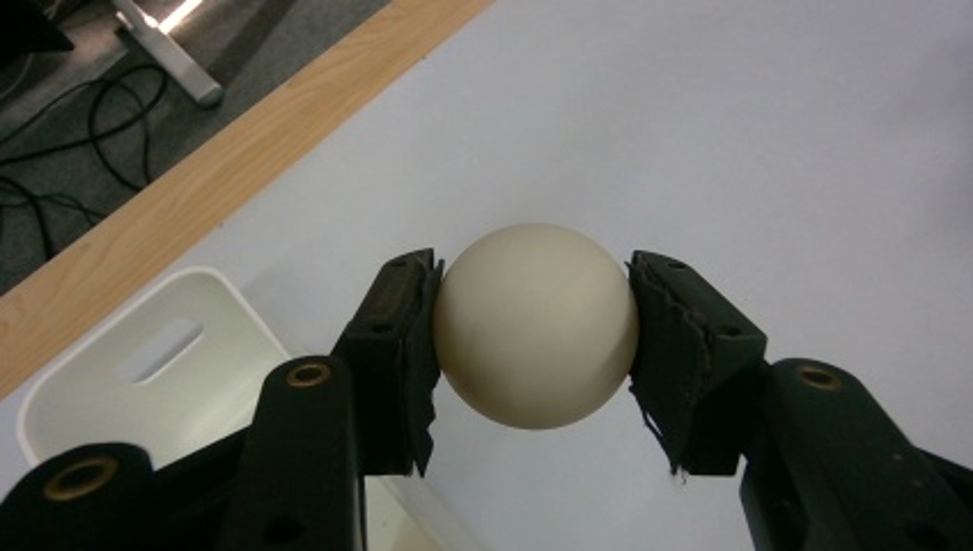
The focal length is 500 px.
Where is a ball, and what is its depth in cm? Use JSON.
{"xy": [533, 329], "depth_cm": 8.7}
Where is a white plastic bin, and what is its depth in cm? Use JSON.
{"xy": [81, 398], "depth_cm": 22.1}
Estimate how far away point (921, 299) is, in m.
0.281
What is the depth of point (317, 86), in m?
0.426
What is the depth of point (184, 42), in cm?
140.9
